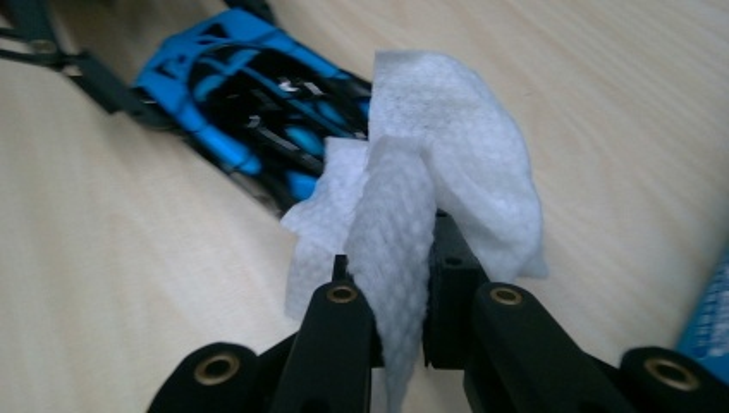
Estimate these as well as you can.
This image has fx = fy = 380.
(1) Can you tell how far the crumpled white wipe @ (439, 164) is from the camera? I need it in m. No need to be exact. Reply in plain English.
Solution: 0.10 m or so.
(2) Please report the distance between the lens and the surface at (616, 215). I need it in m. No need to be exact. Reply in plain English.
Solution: It's 0.15 m away.
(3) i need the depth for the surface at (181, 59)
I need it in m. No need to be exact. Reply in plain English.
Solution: The camera is 0.17 m from the surface at (181, 59).
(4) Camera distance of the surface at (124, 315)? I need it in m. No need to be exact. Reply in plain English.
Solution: 0.14 m or so.
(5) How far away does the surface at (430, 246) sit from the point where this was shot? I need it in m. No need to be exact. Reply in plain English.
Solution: The surface at (430, 246) sits about 0.08 m away.
